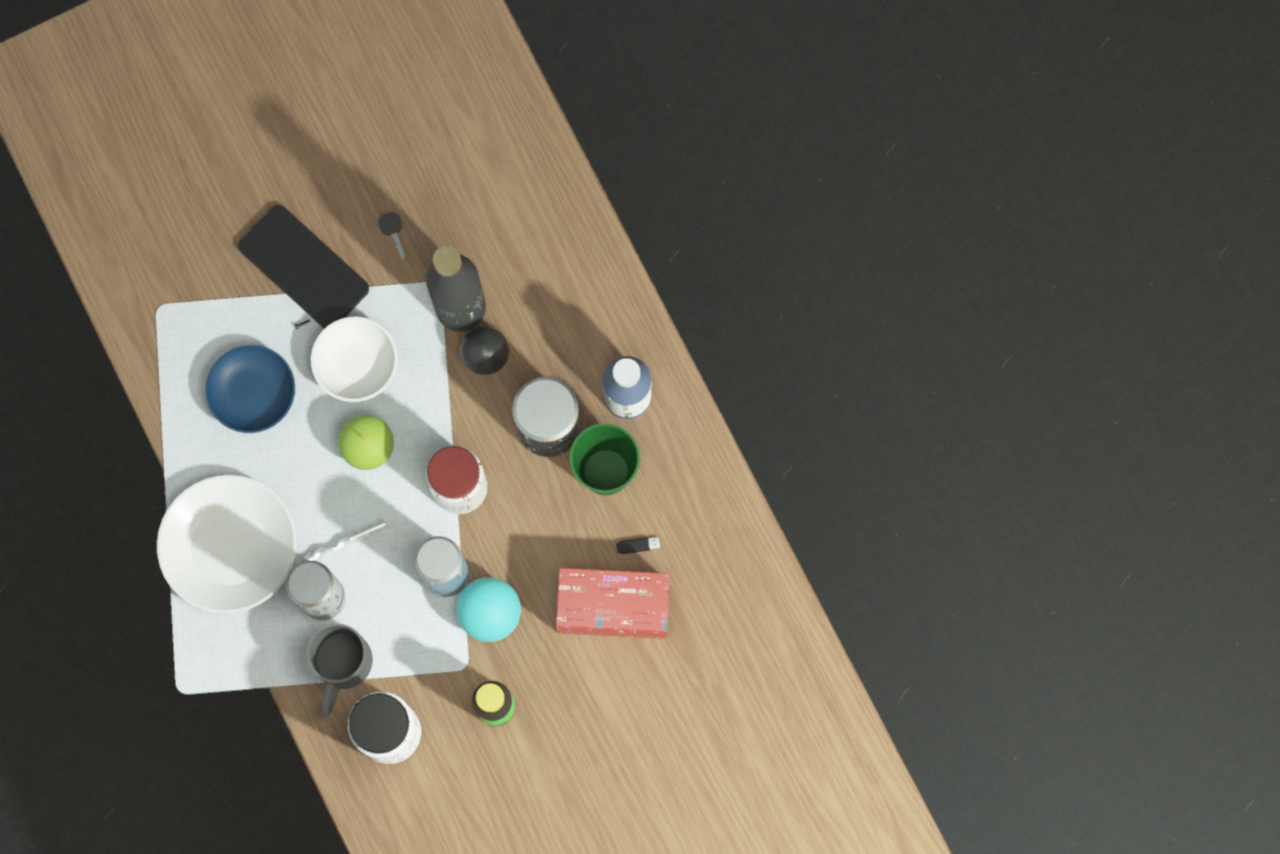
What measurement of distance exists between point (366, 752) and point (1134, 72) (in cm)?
165.1

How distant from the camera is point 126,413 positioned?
3.93 meters

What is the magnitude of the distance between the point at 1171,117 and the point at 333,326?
140.5 cm

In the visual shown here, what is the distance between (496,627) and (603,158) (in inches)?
42.05

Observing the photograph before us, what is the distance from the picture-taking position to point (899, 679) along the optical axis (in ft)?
12.65

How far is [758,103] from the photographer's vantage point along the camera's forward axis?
13.155ft

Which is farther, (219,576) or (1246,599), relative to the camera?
(1246,599)

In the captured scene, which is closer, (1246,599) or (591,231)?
(591,231)

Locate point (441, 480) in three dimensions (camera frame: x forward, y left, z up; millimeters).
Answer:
(3107, 222, -60)

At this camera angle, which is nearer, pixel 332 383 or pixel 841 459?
pixel 332 383

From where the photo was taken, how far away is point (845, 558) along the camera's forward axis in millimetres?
3888

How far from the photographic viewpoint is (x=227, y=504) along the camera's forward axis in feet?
10.53

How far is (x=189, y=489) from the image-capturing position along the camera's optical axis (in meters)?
3.19

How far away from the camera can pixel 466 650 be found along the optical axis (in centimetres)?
318.5

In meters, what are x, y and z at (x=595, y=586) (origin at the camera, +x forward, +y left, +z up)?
(3.120, 0.050, -0.179)

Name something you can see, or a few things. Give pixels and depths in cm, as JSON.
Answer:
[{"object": "bowl", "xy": [354, 359], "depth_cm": 324.3}, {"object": "cup", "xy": [605, 458], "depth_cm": 322.2}]

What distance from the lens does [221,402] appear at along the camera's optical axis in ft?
10.60

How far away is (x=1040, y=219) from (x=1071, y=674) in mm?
652
